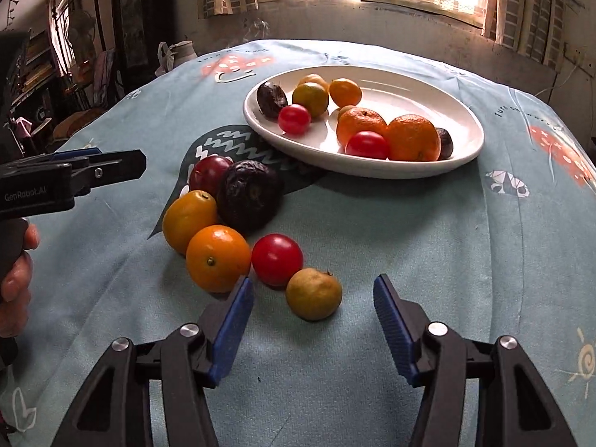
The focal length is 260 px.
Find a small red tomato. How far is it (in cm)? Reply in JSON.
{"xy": [277, 258], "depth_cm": 13.1}
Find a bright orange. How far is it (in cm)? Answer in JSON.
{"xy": [413, 140], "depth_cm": 16.8}
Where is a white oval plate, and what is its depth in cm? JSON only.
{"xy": [393, 95], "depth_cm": 30.2}
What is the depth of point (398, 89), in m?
0.31
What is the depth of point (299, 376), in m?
0.10
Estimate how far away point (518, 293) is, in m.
0.12
